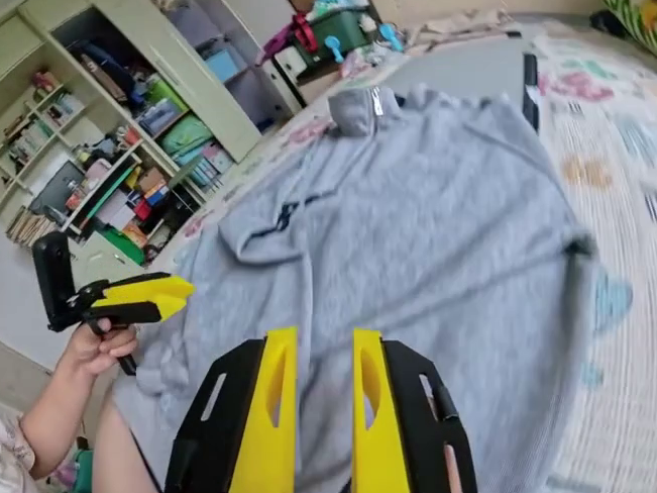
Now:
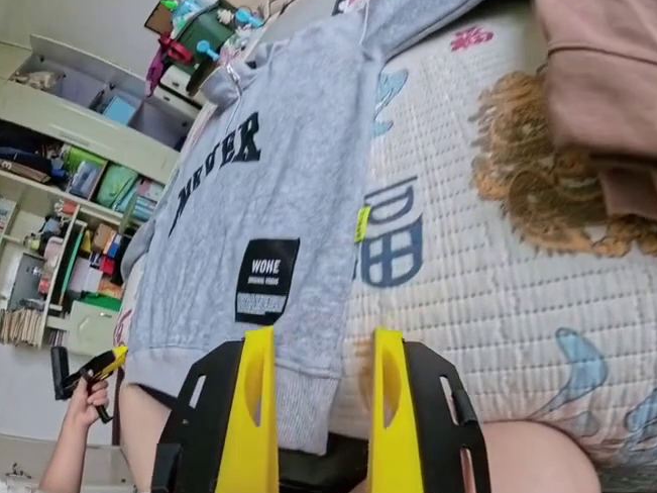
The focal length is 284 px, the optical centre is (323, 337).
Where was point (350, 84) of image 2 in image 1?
[557, 251]
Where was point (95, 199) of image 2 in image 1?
[160, 141]
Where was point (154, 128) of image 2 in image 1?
[247, 99]
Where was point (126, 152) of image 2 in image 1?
[210, 108]
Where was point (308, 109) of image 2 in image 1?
[497, 254]
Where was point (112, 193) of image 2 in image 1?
[179, 142]
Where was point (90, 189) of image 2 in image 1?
[159, 129]
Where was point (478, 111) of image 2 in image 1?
out of view
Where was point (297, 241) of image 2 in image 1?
hidden
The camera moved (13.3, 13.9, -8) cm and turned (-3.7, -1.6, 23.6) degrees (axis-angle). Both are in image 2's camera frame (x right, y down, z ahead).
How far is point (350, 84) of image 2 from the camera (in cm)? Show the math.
Same point in image 1: (557, 251)
Lens distortion: too large to triangulate
Estimated depth ≈ 26.6 cm
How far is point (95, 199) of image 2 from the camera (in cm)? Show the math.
Same point in image 1: (160, 141)
Lens distortion: too large to triangulate
Estimated depth ≈ 188.7 cm
